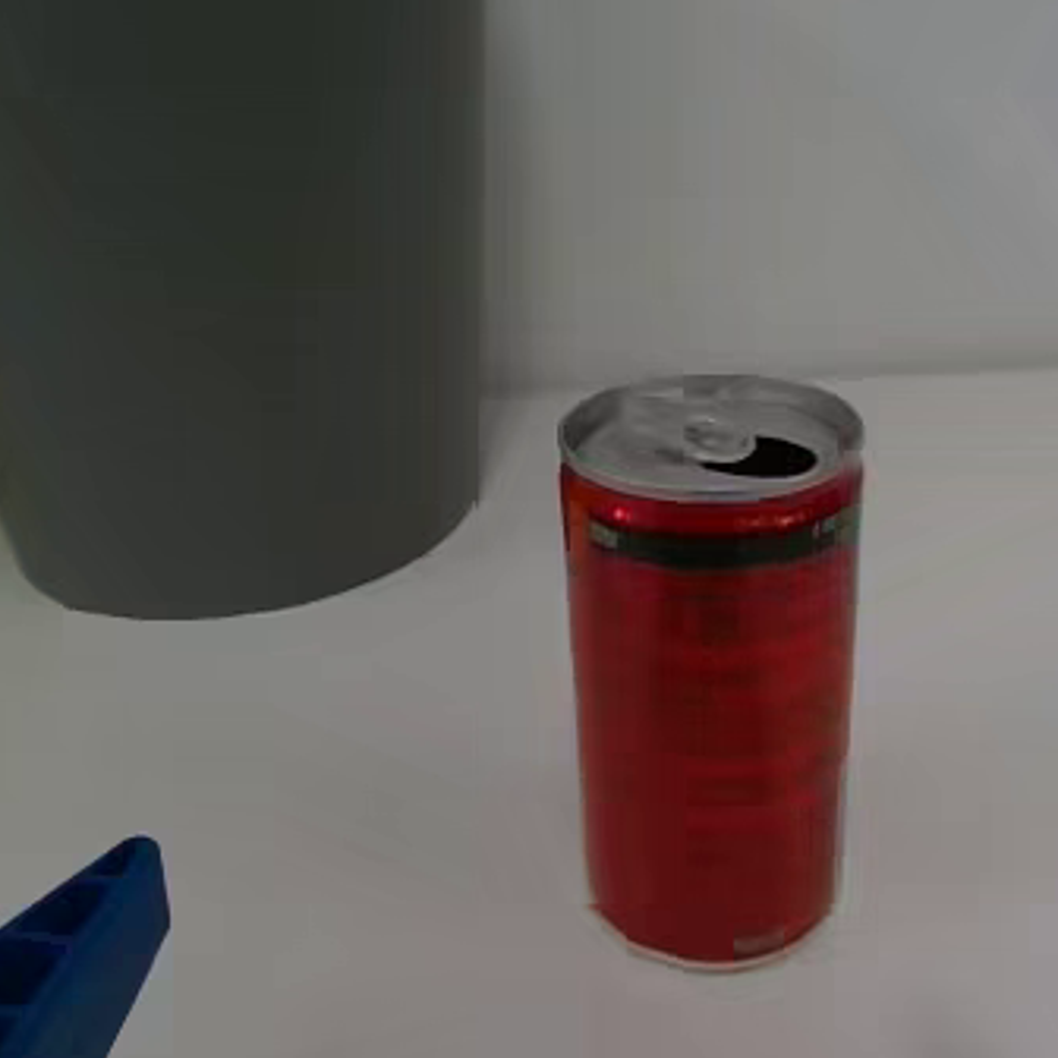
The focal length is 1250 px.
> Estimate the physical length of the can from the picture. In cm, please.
11.0
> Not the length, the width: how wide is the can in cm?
4.8
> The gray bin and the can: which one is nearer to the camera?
can
